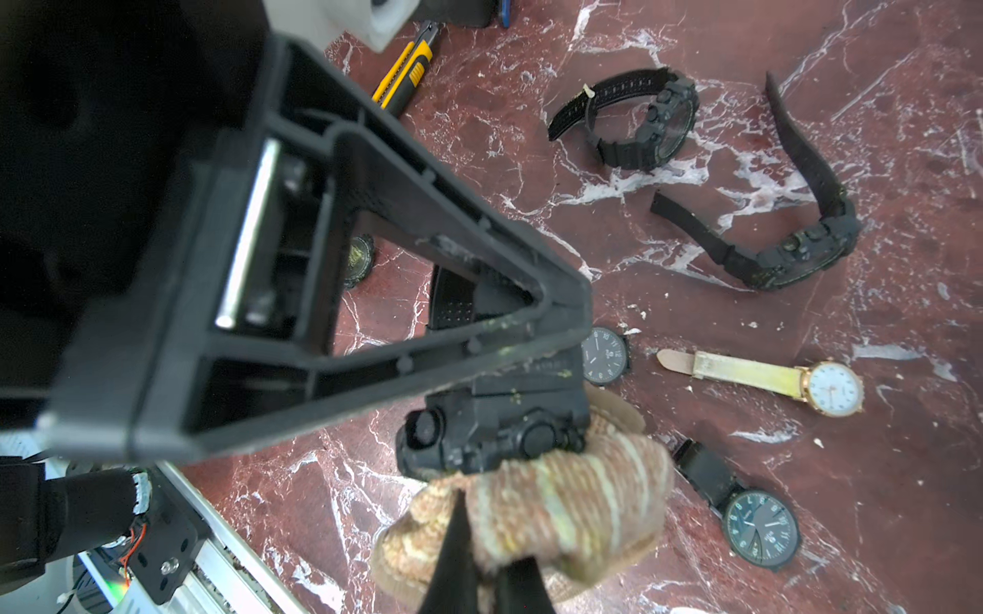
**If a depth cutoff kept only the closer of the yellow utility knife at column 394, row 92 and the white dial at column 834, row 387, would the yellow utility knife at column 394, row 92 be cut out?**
yes

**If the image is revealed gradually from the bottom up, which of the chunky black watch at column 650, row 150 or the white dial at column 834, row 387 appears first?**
the white dial

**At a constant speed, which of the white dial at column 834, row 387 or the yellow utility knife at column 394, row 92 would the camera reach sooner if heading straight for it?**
the white dial

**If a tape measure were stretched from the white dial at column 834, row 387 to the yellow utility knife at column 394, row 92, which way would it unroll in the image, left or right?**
left

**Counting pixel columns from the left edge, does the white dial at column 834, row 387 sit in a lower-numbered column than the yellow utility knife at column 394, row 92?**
no

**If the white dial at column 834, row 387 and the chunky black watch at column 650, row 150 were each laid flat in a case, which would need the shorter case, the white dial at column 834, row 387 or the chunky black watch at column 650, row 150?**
the white dial

